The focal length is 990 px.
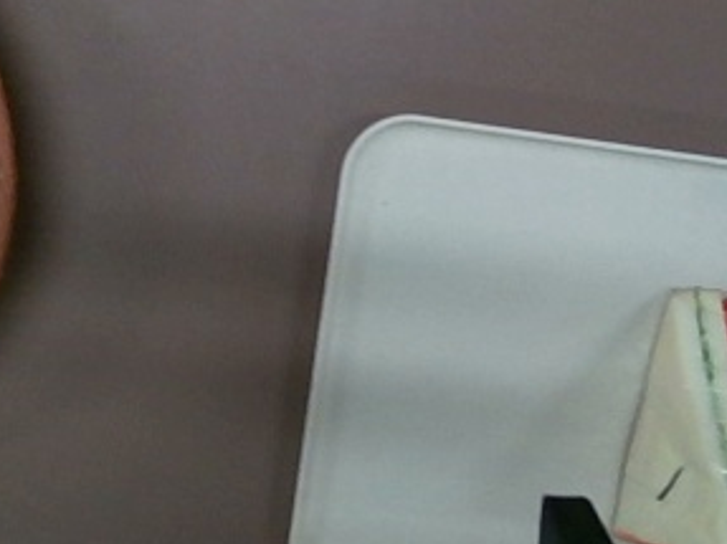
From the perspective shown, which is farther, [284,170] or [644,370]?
[644,370]

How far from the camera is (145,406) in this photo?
1.711ft

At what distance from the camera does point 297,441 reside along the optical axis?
530 mm

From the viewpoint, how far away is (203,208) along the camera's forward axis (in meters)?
0.50

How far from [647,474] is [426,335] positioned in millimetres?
133

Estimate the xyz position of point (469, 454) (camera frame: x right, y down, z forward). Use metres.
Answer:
(0.056, 0.096, 0.534)

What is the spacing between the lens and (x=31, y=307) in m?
0.51

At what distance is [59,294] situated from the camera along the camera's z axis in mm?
506

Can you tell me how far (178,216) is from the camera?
50.0 cm

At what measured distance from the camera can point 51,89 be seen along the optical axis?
1.581 ft

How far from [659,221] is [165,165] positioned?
0.26 meters

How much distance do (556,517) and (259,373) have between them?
15.21 inches

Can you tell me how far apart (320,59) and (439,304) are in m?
0.14

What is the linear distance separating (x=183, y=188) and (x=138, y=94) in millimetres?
52

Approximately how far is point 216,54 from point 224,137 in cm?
4.2

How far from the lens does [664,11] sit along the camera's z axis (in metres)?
0.49

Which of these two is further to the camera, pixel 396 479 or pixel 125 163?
pixel 396 479

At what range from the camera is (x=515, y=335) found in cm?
52.1

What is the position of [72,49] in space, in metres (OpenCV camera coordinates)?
(-0.145, -0.111, 0.478)

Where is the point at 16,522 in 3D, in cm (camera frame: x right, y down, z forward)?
(-18.7, 13.4, 53.2)

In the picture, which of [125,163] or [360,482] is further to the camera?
[360,482]
